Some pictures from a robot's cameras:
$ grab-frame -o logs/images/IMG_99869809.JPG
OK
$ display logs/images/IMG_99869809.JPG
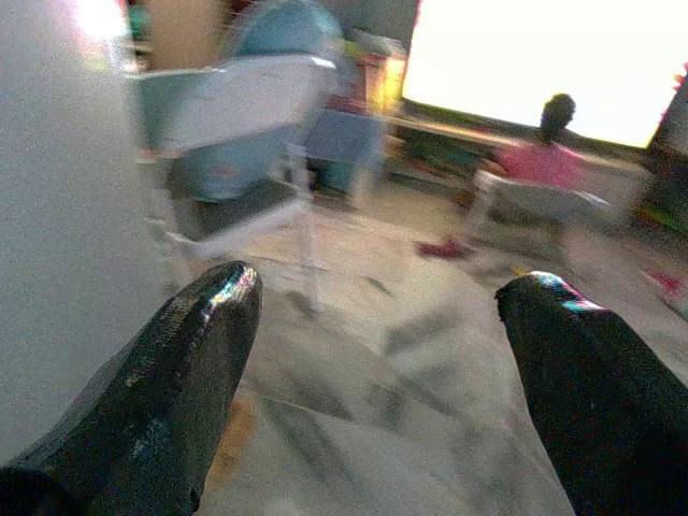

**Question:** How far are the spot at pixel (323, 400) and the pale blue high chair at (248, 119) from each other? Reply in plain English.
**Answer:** Straight line: 65.4 cm.

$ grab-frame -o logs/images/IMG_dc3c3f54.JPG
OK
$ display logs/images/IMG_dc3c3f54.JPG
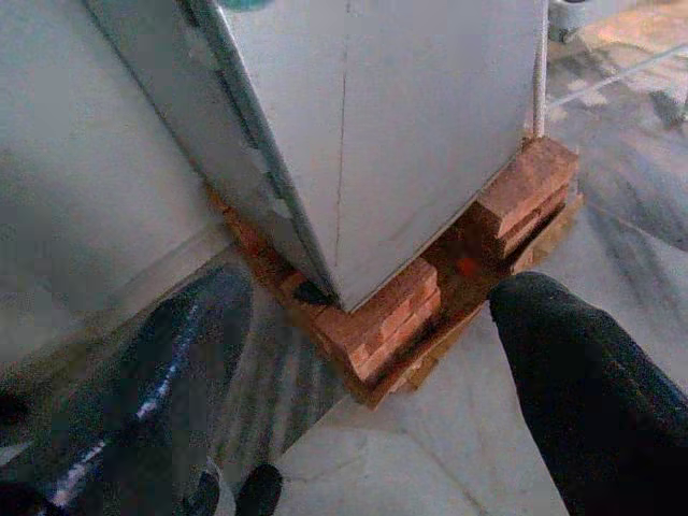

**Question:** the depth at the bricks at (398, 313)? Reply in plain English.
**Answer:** 69.6 cm, roughly.

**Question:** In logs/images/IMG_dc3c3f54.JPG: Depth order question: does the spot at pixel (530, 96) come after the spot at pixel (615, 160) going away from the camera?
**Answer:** nope

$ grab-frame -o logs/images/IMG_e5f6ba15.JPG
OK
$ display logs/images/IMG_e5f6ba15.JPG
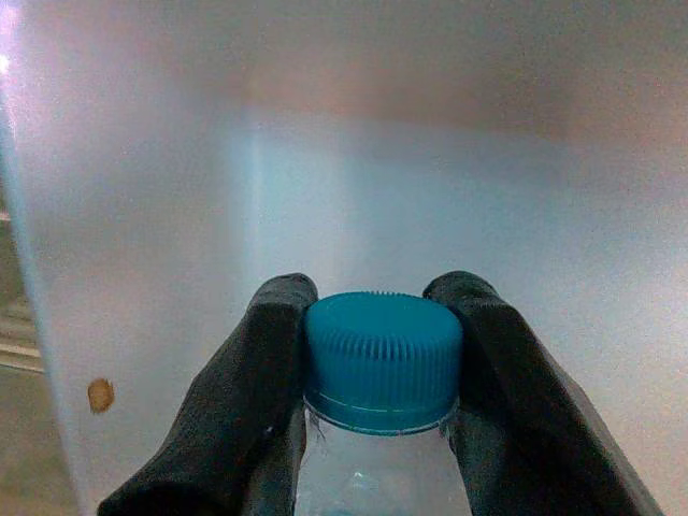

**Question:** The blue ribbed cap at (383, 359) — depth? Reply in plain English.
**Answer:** Estimated at 6.8 cm.

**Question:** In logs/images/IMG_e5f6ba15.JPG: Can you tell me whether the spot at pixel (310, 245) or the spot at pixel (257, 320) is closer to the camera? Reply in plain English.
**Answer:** That's the spot at pixel (257, 320).

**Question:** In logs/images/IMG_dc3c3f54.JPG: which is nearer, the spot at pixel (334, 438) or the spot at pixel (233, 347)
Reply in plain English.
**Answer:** Going with the spot at pixel (233, 347).

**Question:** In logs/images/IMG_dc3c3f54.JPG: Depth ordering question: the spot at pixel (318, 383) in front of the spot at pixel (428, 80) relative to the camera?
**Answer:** nope

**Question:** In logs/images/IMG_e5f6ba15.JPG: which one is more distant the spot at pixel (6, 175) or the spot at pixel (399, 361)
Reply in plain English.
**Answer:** The spot at pixel (6, 175) sits farther back.

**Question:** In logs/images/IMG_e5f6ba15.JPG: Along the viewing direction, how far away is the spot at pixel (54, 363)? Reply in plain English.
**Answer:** Roughly 13.5 cm from the viewpoint.

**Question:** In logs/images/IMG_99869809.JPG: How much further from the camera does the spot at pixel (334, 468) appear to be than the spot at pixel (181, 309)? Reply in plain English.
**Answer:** My estimate is 82.0 cm.

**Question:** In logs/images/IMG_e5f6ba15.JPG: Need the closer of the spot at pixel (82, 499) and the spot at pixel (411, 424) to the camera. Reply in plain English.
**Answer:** The spot at pixel (411, 424) is closer to the camera.

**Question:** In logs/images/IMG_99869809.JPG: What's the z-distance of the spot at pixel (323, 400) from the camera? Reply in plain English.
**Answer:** Looks like 103.3 cm.

